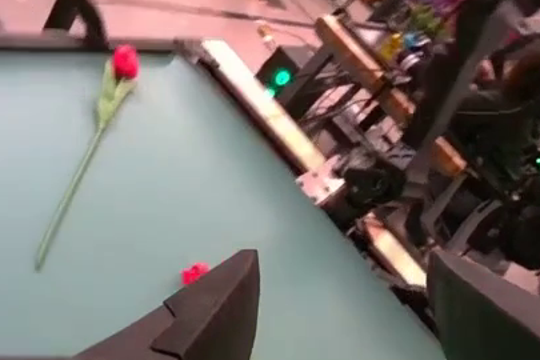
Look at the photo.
* **fingertips to the green stem at (59, 215):** 0.363 meters
